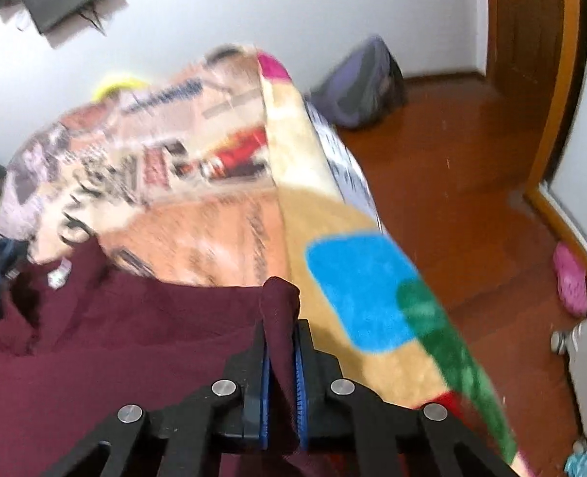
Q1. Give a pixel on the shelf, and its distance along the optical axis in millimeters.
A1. no shelf in this image

Q2. depth from camera for pixel <241, 278>
(Unit: millimeters)
A2. 223 millimeters

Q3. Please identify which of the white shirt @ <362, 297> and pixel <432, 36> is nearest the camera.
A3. no white shirt visible

Q4. Where in the image do you see a wooden floor, and how far from the camera (in millimeters)?
A4. <479, 187>, 944 millimeters

